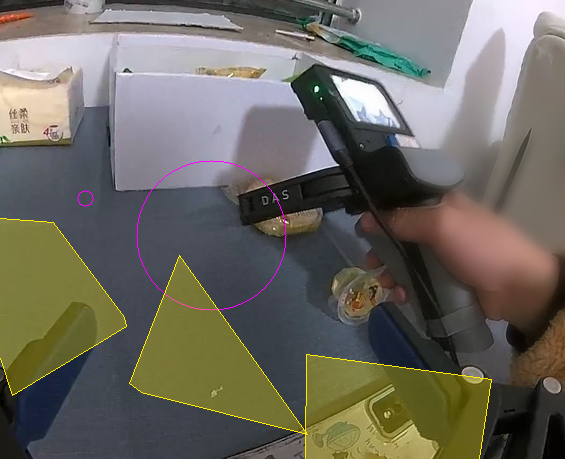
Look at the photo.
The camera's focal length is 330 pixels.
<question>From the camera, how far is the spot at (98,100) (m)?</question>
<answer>0.412 meters</answer>
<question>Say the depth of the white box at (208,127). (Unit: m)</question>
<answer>0.288 meters</answer>
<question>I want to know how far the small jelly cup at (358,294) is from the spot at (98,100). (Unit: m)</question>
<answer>0.442 meters</answer>
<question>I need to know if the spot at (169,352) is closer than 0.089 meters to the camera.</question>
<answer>No</answer>
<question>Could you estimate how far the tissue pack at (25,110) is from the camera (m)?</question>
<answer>0.271 meters</answer>
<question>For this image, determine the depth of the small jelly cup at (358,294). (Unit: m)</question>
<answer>0.246 meters</answer>
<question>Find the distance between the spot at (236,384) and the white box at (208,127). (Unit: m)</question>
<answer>0.218 meters</answer>
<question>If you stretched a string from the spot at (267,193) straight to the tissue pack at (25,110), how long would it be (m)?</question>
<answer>0.297 meters</answer>
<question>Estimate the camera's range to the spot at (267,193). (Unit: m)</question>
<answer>0.234 meters</answer>
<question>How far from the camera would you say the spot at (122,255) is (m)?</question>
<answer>0.237 meters</answer>
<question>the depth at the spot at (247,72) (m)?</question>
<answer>0.407 meters</answer>
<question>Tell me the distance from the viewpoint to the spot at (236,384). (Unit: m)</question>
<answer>0.191 meters</answer>
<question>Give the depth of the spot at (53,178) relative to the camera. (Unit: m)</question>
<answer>0.275 meters</answer>
